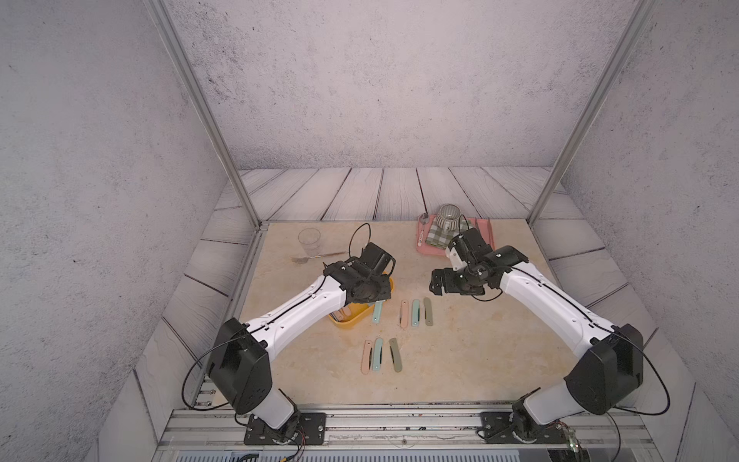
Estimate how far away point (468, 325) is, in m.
0.940
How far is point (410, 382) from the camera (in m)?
0.826
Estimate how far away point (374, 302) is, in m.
0.742
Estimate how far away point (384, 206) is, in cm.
122.0
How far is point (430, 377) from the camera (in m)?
0.834
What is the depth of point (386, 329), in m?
0.929
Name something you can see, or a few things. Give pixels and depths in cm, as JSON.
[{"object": "pink folding fruit knife", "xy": [403, 316], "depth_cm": 95.1}, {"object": "teal folding fruit knife", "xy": [378, 342], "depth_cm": 89.0}, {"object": "striped ceramic cup", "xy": [449, 216], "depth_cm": 122.1}, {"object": "clear plastic cup", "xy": [310, 237], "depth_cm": 112.5}, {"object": "wooden handled spoon", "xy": [302, 260], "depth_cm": 109.9}, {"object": "pink handled spoon", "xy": [424, 217], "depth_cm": 123.1}]
